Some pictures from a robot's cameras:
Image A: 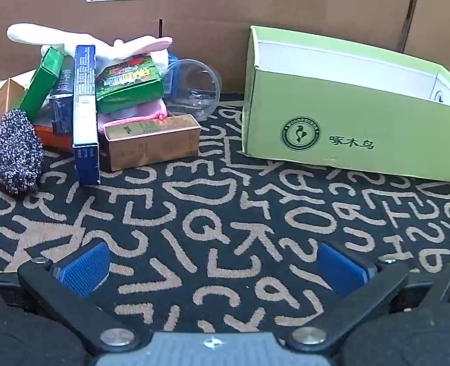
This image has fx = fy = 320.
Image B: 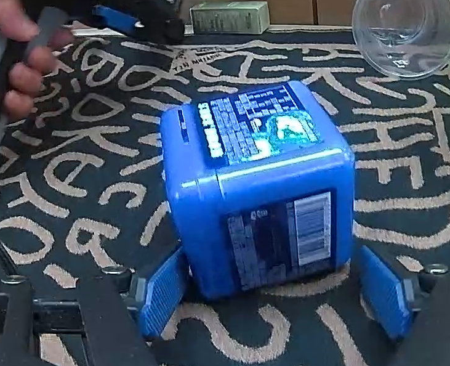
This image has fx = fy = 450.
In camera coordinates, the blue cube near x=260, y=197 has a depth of five inches.
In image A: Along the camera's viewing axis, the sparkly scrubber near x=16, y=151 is nine inches out.
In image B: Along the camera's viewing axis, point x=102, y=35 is fifteen inches out.
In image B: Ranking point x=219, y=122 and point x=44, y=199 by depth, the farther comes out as point x=44, y=199.
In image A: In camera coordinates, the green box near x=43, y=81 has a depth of ten inches.
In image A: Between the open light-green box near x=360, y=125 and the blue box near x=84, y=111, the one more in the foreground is the blue box.
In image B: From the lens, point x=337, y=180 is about five inches away.
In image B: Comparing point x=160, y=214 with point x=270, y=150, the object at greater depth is point x=160, y=214.
